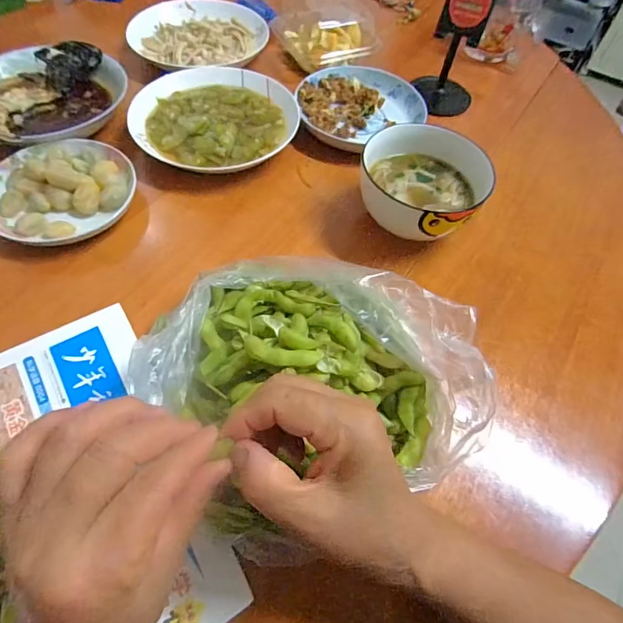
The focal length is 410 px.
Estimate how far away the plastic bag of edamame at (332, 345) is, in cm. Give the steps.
Edge pixels: (211, 512), (474, 340)
Actual size ~ 25.0 cm
Size in pixels = sqrt((474 - 211)**2 + (512 - 340)**2) = 314 px
Distance from the camera = focal length * actual size / size in pixels = 410 * 25.0 / 314 = 32.6 cm
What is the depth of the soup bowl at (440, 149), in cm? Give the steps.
Edge pixels: (359, 182), (495, 182)
Actual size ~ 15.2 cm
Size in pixels = 495 - 359 = 136 px
Distance from the camera = focal length * actual size / size in pixels = 410 * 15.2 / 136 = 45.8 cm
